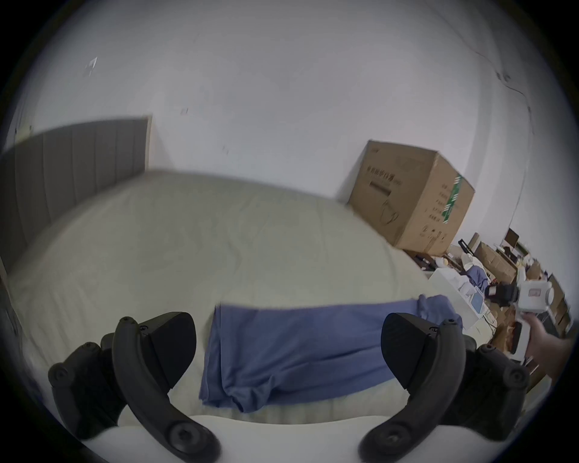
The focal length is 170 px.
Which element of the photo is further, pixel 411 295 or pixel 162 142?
pixel 162 142

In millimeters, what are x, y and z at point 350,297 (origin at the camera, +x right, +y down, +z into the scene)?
(145, 158, 375)

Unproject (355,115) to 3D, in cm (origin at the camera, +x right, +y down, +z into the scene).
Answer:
(44.4, -78.6, 92.1)

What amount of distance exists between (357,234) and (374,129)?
83.5cm

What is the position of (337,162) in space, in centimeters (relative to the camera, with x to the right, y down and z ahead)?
(32.6, -47.9, 108.2)

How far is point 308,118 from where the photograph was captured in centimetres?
91.6

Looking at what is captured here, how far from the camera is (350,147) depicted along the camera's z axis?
1.035 meters

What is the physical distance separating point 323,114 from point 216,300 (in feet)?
3.719

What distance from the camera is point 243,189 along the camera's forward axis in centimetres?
88.4

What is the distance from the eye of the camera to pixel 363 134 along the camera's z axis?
0.996 m

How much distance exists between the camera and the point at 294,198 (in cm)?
94.9

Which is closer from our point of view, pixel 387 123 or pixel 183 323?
pixel 183 323

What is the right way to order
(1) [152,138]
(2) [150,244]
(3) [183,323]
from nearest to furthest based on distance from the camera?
(3) [183,323] → (2) [150,244] → (1) [152,138]

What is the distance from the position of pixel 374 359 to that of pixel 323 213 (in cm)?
71.3

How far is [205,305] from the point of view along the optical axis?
0.874 feet

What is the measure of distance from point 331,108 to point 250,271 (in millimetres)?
1084

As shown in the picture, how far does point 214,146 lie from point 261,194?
0.477m

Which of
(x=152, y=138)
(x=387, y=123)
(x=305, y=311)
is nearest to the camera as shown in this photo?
(x=305, y=311)

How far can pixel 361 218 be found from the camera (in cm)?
97.5

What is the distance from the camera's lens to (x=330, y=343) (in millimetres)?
249

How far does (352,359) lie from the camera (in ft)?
0.740

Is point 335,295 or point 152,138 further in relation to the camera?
point 152,138

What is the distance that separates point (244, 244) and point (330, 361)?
1.157 ft
